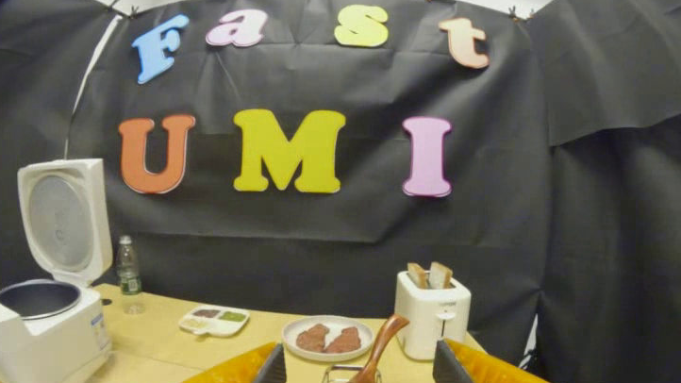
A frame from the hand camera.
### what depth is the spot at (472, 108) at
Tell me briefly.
The distance between the lens and the spot at (472, 108) is 990mm.

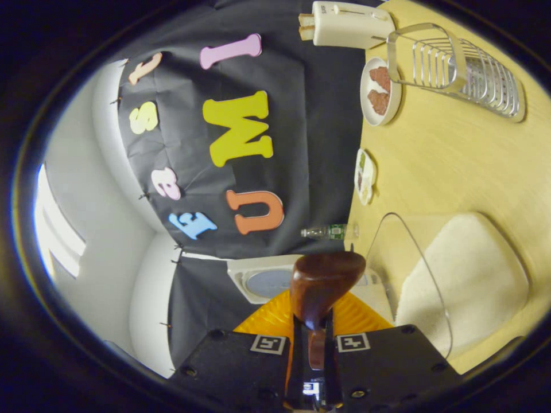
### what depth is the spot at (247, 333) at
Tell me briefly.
The distance between the lens and the spot at (247, 333) is 66mm.

